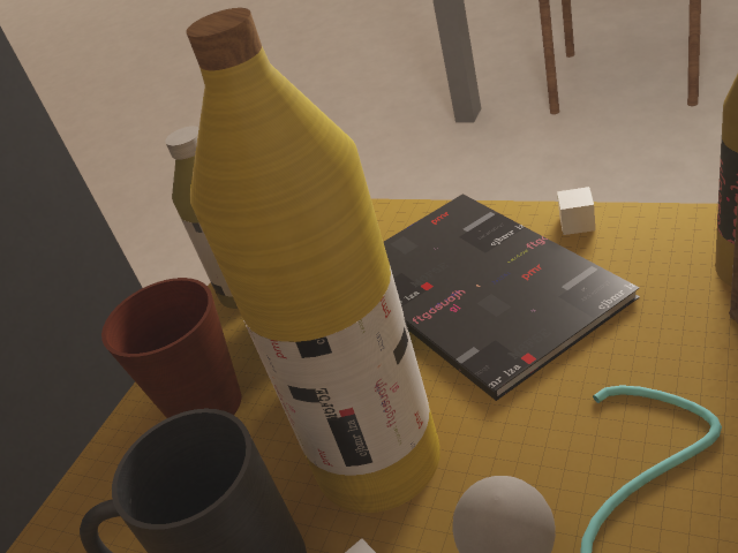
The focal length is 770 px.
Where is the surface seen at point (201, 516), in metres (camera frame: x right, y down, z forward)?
(-0.085, 0.122, 0.390)

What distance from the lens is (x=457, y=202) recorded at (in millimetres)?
728

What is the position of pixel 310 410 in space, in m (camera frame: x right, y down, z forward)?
(-0.033, 0.077, 0.439)

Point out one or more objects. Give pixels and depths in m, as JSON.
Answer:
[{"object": "ball", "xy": [503, 519], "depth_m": 0.409}, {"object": "cup", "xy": [182, 362], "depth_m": 0.530}, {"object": "cube", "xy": [577, 211], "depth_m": 0.652}, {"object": "book", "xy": [497, 293], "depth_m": 0.615}]

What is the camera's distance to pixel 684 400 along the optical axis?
49.9 cm

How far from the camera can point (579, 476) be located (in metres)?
0.48

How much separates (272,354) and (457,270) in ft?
0.88

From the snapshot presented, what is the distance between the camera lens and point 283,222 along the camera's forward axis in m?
0.36

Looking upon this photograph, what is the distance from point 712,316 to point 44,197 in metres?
0.72

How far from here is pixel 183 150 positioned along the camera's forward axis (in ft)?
2.01

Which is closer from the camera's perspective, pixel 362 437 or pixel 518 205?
pixel 362 437

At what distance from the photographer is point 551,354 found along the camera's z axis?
56.0 cm

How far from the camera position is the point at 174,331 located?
60.0cm

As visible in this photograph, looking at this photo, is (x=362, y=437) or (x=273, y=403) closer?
(x=362, y=437)

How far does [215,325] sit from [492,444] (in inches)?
8.25

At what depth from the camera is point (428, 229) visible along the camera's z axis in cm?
70.4

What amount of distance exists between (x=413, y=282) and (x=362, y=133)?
6.282 feet
